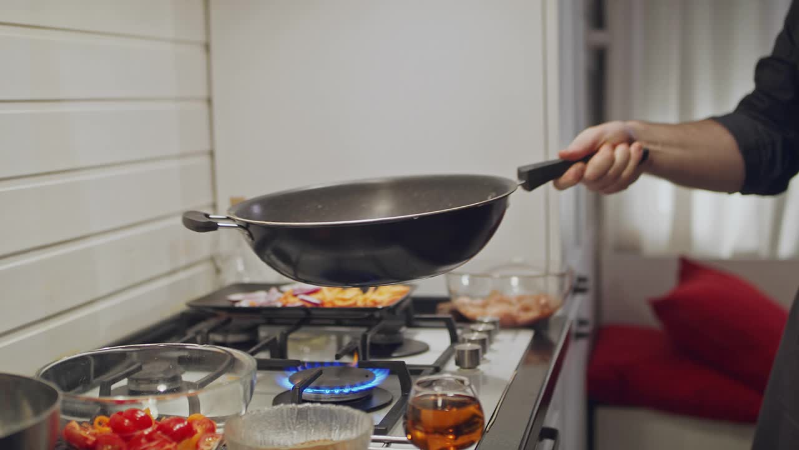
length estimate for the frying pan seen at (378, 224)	0.50 meters
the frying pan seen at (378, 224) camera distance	1.22 meters
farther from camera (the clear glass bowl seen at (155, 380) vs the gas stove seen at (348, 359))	the gas stove
